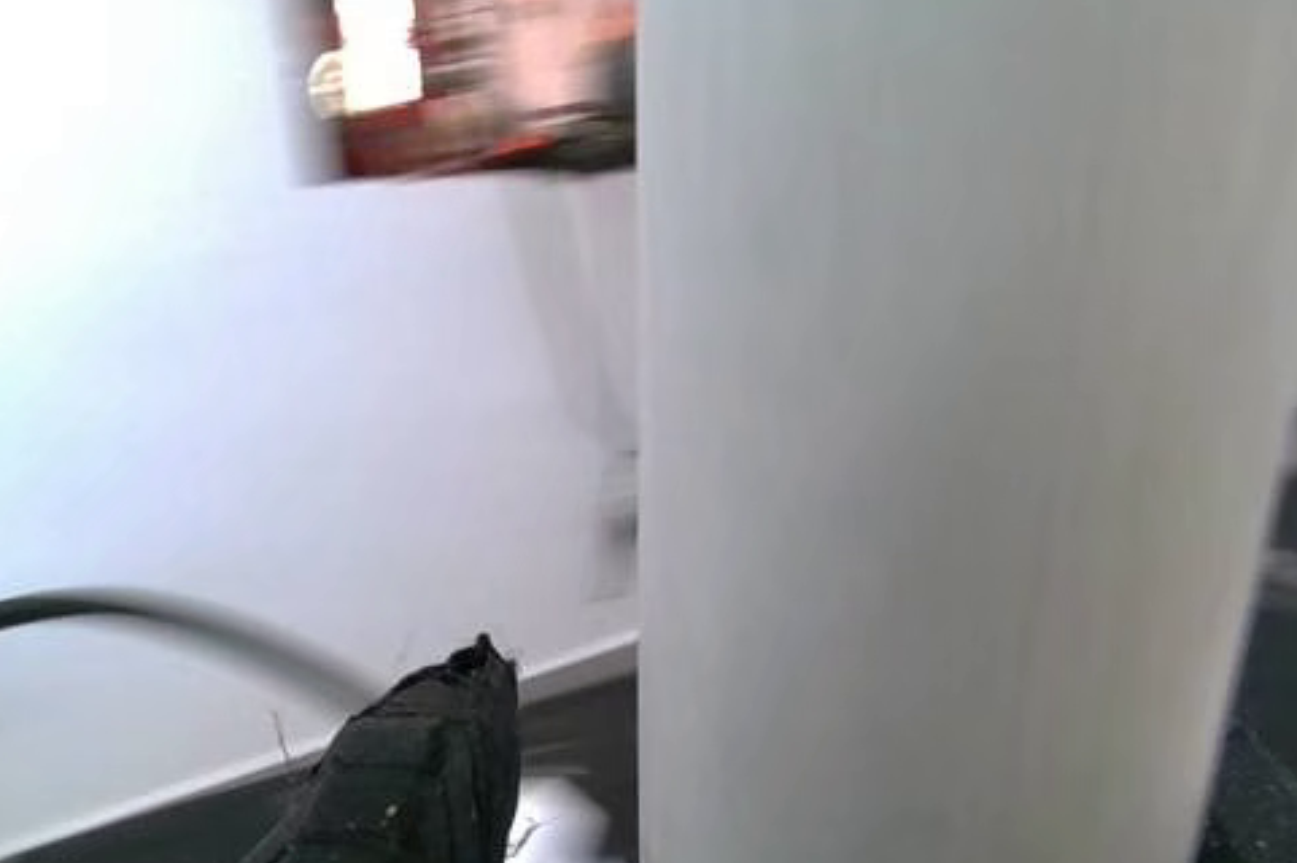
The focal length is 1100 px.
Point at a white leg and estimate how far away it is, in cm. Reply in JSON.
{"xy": [963, 581], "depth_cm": 5.4}
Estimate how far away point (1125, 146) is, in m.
0.046
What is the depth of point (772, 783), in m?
0.062
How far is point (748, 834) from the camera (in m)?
0.063
